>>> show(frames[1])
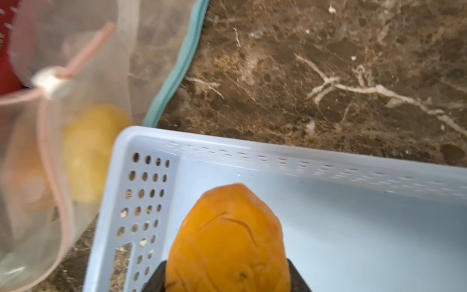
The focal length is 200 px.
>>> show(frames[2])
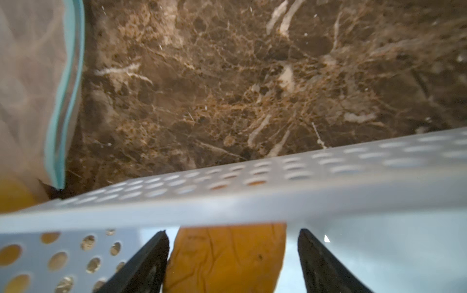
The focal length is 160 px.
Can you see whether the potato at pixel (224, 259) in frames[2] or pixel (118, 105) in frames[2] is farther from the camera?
Pixel (118, 105) in frames[2]

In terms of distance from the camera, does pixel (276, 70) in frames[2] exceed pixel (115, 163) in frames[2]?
No

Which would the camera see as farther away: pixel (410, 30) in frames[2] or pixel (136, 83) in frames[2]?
Pixel (136, 83) in frames[2]

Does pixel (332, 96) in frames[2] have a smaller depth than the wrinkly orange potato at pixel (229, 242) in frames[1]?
No

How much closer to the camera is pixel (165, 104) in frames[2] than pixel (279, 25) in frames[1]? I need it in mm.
113 mm

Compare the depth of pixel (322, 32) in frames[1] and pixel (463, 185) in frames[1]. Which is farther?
Pixel (322, 32) in frames[1]

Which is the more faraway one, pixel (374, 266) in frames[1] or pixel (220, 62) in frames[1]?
Pixel (220, 62) in frames[1]

